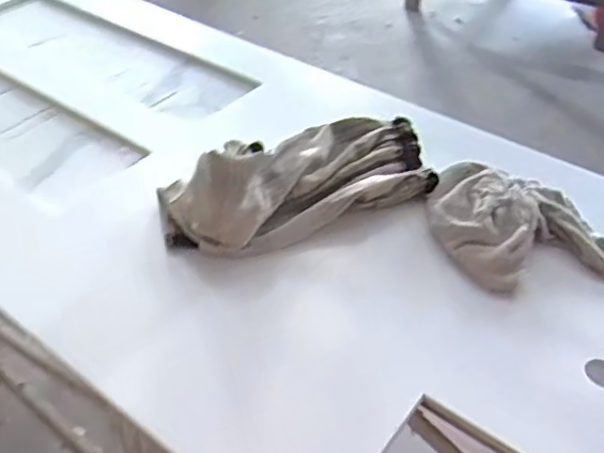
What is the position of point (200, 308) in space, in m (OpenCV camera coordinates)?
(-0.125, 0.100, 0.818)

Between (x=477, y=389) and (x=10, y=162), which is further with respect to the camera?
(x=10, y=162)

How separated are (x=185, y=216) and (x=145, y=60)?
49.8 cm

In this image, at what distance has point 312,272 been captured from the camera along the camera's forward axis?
2.882 feet

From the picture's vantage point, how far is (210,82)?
1176mm

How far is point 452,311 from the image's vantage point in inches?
32.77

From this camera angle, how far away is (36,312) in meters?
0.77

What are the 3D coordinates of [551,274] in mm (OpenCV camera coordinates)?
(316, 60, 851)

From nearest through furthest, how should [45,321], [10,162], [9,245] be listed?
1. [45,321]
2. [9,245]
3. [10,162]

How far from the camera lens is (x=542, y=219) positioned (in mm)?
894

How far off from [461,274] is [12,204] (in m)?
0.62

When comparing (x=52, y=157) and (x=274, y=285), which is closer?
(x=274, y=285)

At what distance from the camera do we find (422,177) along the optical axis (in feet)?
3.10

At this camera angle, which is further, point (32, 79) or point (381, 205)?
point (32, 79)

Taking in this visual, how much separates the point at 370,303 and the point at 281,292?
0.12 metres

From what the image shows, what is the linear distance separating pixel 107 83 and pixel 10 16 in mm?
400

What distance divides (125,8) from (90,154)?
59.3cm

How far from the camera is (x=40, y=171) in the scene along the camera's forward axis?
0.99 m

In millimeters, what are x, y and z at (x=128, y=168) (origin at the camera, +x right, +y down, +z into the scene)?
(-266, -90, 1009)

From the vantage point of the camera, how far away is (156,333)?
77.7 centimetres

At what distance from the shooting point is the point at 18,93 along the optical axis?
1.19 meters

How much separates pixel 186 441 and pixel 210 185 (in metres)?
0.31

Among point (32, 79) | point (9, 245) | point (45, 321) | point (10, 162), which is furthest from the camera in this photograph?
point (32, 79)
